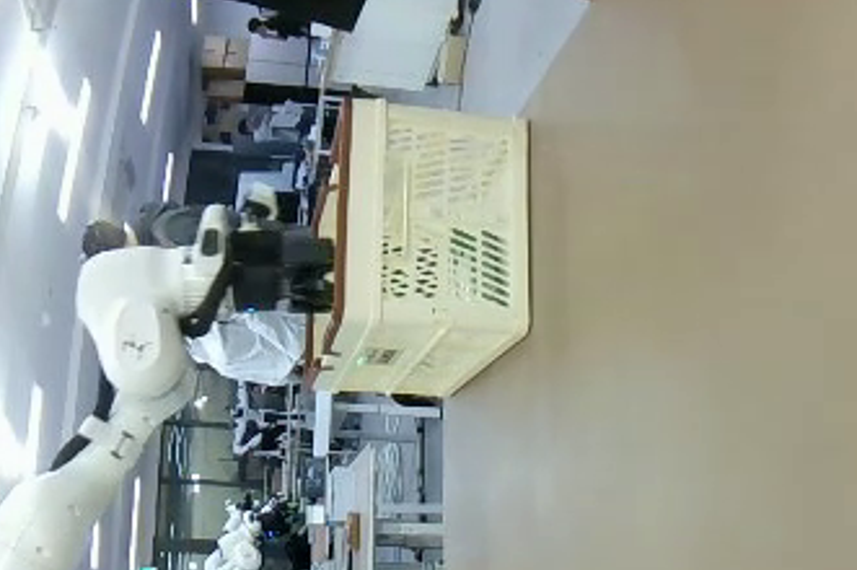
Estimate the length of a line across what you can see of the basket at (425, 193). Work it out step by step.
Physical span ≈ 19.8 cm
Opposite edges: (338, 245), (526, 261)
Apparent span = √((526 - 338)² + (261 - 245)²) = 189 px
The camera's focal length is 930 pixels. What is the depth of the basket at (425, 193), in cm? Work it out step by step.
Depth = focal length · physical span / apparent span = 930 · 19.8 / 189 = 97.4 cm
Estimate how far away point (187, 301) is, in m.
1.011
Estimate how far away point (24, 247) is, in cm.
479.5
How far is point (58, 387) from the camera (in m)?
5.523
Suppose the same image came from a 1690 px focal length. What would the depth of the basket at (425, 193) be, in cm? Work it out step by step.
Depth = focal length · physical span / apparent span = 1690 · 19.8 / 189 = 177.0 cm
